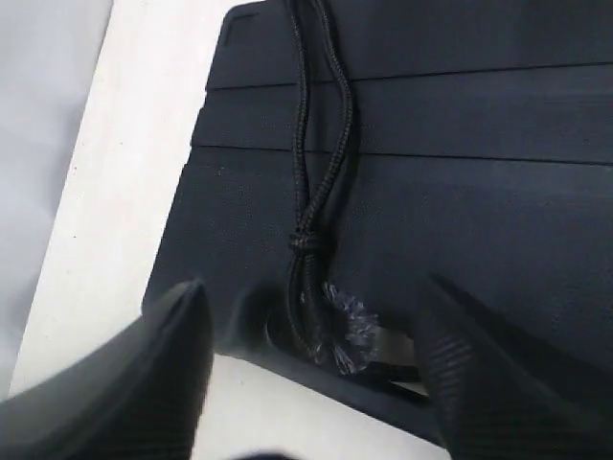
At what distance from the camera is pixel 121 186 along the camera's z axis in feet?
1.398

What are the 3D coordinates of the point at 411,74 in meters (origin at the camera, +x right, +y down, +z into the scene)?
(0.048, -0.060, 0.212)

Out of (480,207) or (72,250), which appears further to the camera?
(72,250)

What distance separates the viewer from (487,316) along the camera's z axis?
9.2cm

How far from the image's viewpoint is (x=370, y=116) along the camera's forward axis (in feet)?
0.717

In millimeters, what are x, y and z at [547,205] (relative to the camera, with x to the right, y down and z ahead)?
(86, -1, 168)

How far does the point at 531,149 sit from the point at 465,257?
0.046 m

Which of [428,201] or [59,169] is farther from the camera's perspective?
[59,169]

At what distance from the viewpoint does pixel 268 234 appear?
0.242 meters

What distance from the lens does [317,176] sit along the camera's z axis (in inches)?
9.03

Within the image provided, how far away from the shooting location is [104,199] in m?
0.435

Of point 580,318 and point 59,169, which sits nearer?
point 580,318

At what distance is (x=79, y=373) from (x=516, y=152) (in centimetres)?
16.1

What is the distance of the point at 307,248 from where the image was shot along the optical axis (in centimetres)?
21.7

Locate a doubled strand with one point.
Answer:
[330,126]

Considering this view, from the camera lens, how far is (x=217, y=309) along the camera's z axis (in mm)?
249

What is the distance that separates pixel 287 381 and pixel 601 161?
0.672ft

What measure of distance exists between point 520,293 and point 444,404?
0.082 meters
